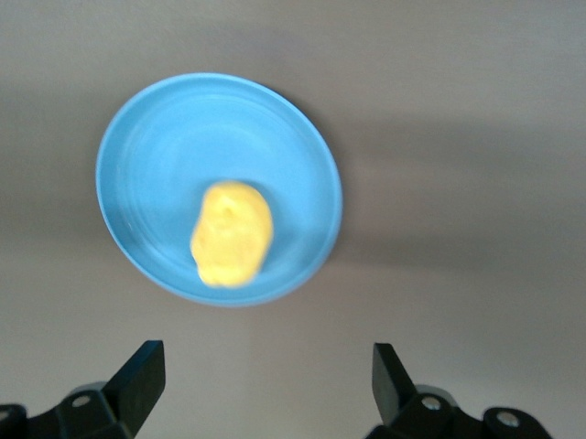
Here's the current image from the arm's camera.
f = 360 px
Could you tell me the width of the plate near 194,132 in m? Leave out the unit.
0.200
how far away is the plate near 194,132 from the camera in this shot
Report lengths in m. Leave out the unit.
0.278
